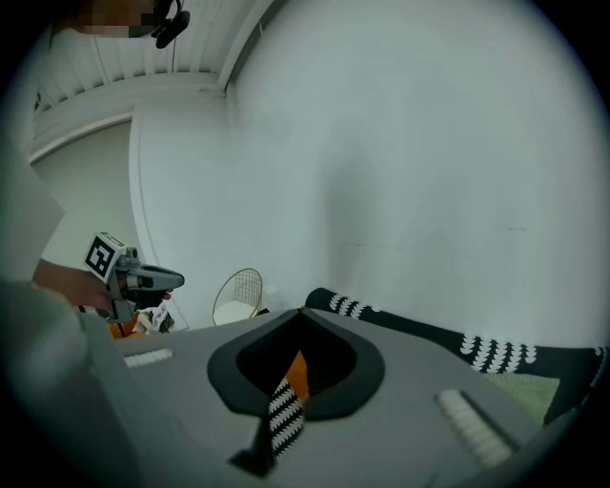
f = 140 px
The actual distance between pixel (378, 254) and pixel (376, 216) is close to 16.0 centimeters.
Pixel (240, 233) sits 143.6 centimeters from the camera.
From the lens, pixel (376, 216) is about 52.3 centimeters away.
Along the camera's viewing axis, pixel (366, 248) is 59.9 centimeters out.
